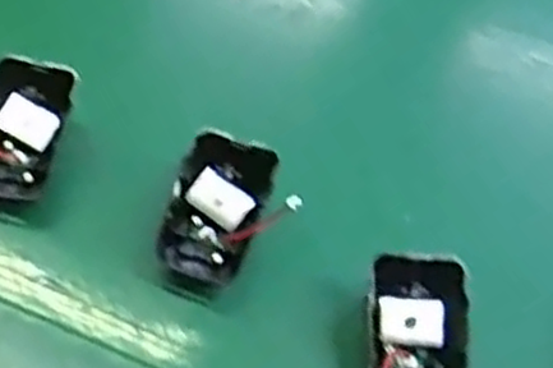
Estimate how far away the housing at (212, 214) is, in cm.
42.0
